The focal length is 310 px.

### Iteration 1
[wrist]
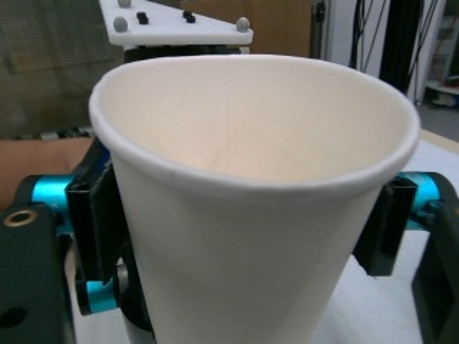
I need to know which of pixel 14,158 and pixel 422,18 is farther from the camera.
Pixel 422,18
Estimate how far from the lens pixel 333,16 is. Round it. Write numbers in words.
One hundred seventy-nine centimetres
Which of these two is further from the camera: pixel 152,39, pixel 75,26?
Pixel 75,26

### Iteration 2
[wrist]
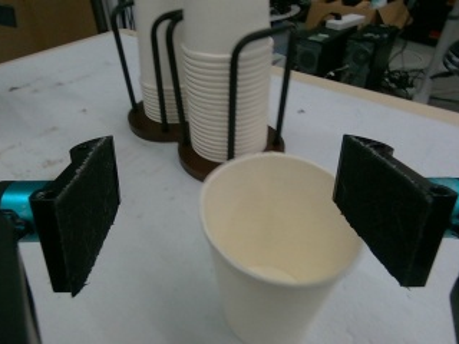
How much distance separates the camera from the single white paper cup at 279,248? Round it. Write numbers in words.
Twenty centimetres
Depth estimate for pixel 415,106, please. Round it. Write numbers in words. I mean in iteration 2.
Forty-one centimetres
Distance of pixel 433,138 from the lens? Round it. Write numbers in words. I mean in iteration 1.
Fifty-one centimetres
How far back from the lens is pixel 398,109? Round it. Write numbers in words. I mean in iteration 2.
Thirty-nine centimetres
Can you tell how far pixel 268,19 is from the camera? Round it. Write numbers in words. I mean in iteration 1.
One hundred seventy-eight centimetres
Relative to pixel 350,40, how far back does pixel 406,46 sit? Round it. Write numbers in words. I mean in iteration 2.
Seventy-seven centimetres
